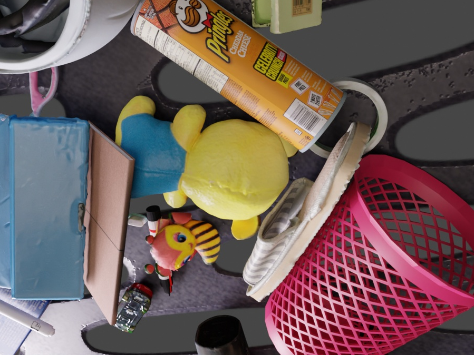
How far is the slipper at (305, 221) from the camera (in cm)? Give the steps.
Edge pixels: (365, 124), (247, 293)
Actual size parallel to the image plane ≈ 22.7 cm
Apparent size = √((365 - 247)² + (293 - 124)²) = 206 px
Focal length ≈ 480 px
Depth = focal length × actual size / apparent size = 480 × 22.7 / 206 = 52.9 cm
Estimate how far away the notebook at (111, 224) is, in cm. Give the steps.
Edge pixels: (111, 140), (102, 313)
Actual size parallel to the image plane ≈ 21.1 cm
Apparent size = √((111 - 102)² + (313 - 140)²) = 173 px
Depth = focal length × actual size / apparent size = 480 × 21.1 / 173 = 58.5 cm
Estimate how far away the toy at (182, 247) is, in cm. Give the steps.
Edge pixels: (145, 240), (220, 240)
Actual size parallel to the image plane ≈ 9.7 cm
Apparent size = 220 - 145 = 75 px
Depth = focal length × actual size / apparent size = 480 × 9.7 / 75 = 62.1 cm
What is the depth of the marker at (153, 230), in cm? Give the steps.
Edge pixels: (151, 205), (167, 294)
Actual size parallel to the image plane ≈ 12.4 cm
Apparent size = √((167 - 151)² + (294 - 205)²) = 90 px
Depth = focal length × actual size / apparent size = 480 × 12.4 / 90 = 66.1 cm
